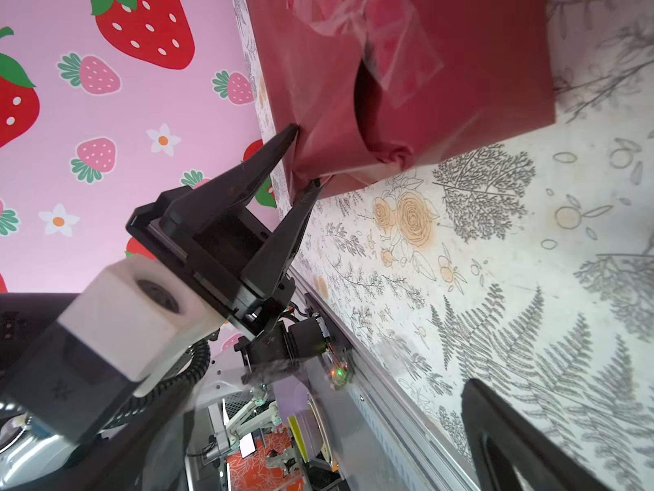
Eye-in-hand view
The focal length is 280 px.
Along the camera's viewing axis, point (323, 254) is 427mm out.
The photo places point (578, 375) at a depth of 124mm.
The depth offset of point (200, 151) relative to point (234, 388) is 224mm.
Point (359, 335) lies at a distance from point (586, 130) of about 318mm.
From point (323, 254) to point (200, 151) it is 418mm.
As the crow flies, point (578, 375) to point (117, 453) is 173mm.
The estimated depth of point (586, 130) from the camera is 98mm.
